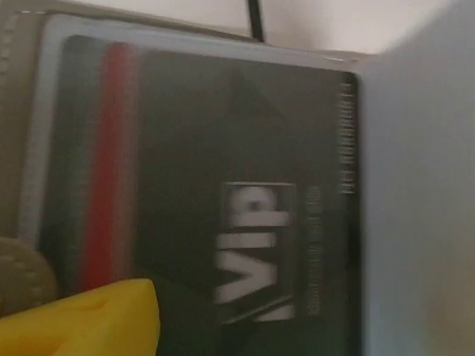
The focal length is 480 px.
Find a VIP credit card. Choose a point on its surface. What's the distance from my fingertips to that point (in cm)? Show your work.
Where the fingertips would meet: at (296, 303), depth ≈ 9.4 cm
VIP credit card: at (198, 173), depth ≈ 10.5 cm
Forward = object depth − fingertip depth = 10.5 − 9.4 = 1.1 cm
Right of the fingertips ≈ -2.1 cm
Down from the fingertips ≈ -2.4 cm
Total distance = √(forward² + right² + down²) = √(1.1² + (-2.1)² + (-2.4)²) = 3.4 cm
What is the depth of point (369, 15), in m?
0.145
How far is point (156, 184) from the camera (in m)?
0.101
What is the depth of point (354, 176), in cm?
12.1
